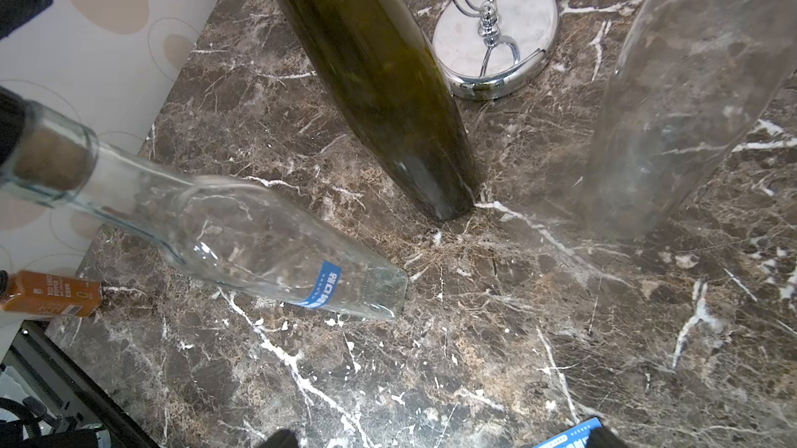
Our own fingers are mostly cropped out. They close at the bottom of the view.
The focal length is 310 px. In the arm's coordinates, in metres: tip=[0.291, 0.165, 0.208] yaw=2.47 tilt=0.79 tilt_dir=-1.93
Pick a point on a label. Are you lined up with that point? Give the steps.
Label: pixel (322, 283)
Going straight down, the gripper lands at: (508, 392)
Gap right in the picture ~ -0.105 m
Gap up in the picture ~ 0.070 m
Picture right, in the arm's axes = (cos(yaw), sin(yaw)) = (cos(2.47), sin(2.47)) = (-0.783, 0.622)
Picture up, in the arm's axes = (-sin(yaw), cos(yaw)) = (-0.622, -0.783)
Move = gap right * picture right + gap up * picture up = -0.105 * (-0.783, 0.622) + 0.070 * (-0.622, -0.783) = (0.039, -0.120) m
Goal = tip + move = (0.291, 0.165) + (0.039, -0.120) = (0.330, 0.045) m
Distance to move = sqrt(0.039**2 + (-0.120)**2) = 0.126 m
Lined up (within 0.02 m)? 0.126 >= 0.02, so no
